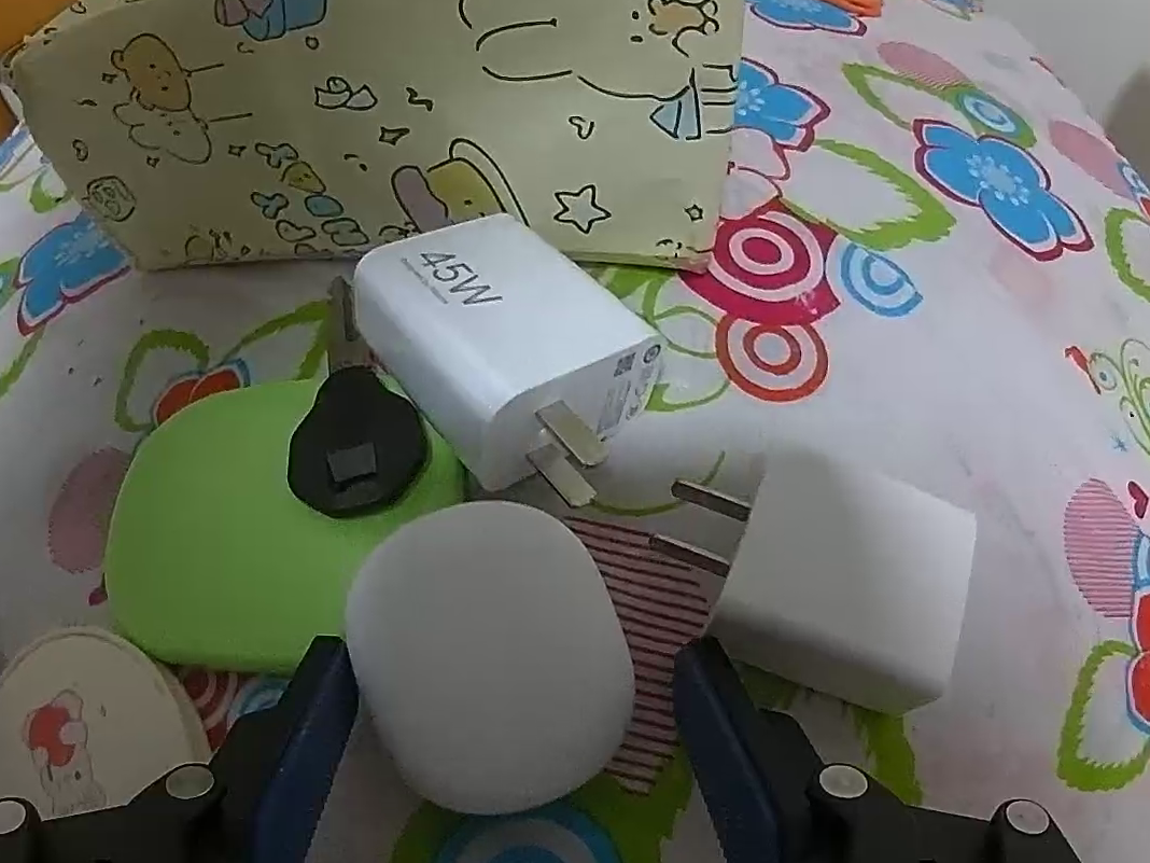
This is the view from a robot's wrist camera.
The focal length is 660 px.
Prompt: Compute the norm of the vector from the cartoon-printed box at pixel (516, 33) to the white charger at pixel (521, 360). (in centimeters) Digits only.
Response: 6.9

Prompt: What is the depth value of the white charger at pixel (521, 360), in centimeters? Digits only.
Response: 12.2

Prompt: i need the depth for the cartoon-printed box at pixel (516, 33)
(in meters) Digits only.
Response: 0.113

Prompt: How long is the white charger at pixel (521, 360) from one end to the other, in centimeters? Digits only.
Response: 6.7

